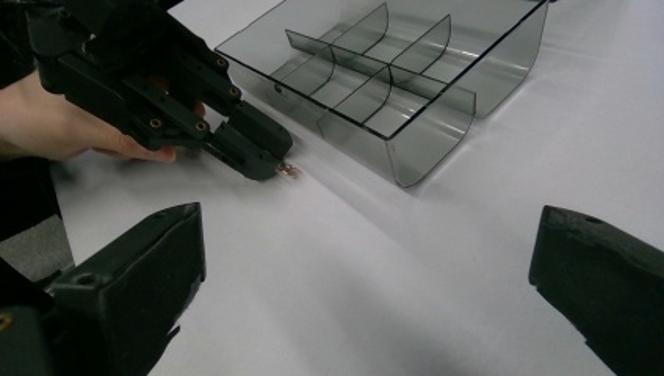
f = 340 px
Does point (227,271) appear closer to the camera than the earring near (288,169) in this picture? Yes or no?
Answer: Yes.
